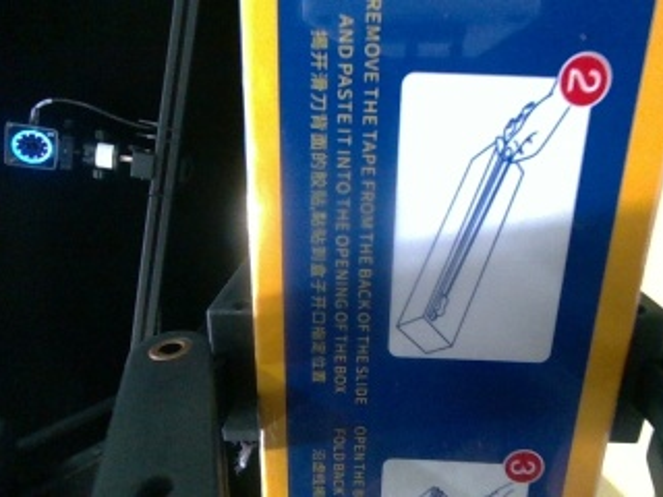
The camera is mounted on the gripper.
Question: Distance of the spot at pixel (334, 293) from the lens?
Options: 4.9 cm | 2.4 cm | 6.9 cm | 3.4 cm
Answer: 6.9 cm

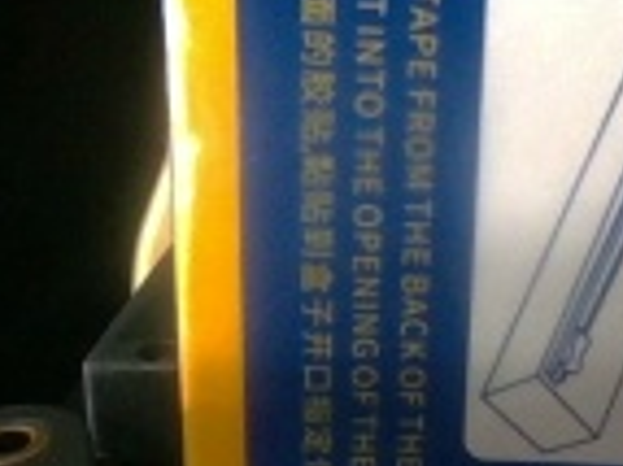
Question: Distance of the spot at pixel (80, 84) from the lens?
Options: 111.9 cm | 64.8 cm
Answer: 111.9 cm

